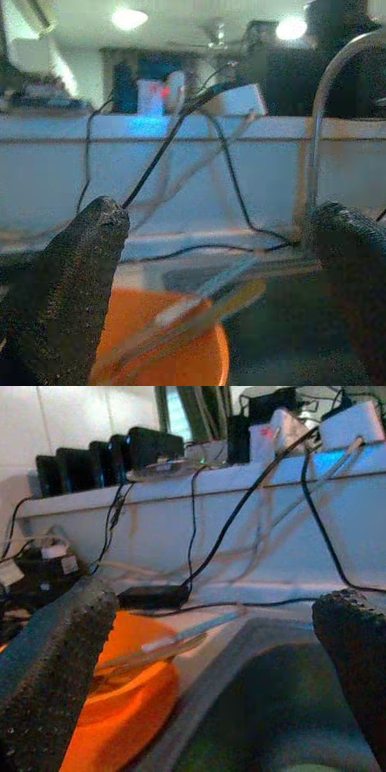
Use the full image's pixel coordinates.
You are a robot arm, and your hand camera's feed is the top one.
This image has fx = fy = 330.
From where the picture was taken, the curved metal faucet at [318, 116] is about 20.0 in away.
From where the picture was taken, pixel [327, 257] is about 3.6 in away.
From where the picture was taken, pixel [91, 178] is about 19.3 in away.
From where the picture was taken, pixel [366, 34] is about 15.9 in away.
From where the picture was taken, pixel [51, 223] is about 19.3 in away.
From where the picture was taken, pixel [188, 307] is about 10.5 in away.
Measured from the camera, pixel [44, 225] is 19.2 in away.
